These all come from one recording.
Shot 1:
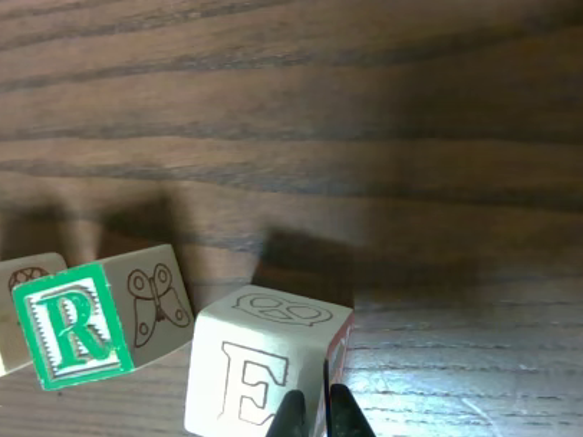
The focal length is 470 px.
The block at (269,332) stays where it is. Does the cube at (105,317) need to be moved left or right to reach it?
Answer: right
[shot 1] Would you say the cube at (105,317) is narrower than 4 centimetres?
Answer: yep
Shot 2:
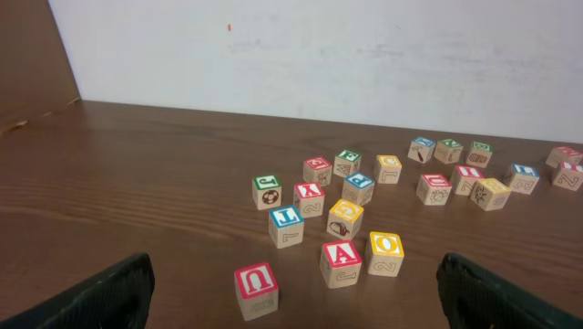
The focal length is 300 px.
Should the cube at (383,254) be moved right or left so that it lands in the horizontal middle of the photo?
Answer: left
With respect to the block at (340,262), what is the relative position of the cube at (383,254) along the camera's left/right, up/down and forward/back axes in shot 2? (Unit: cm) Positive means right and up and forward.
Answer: [4.2, 0.3, 1.0]
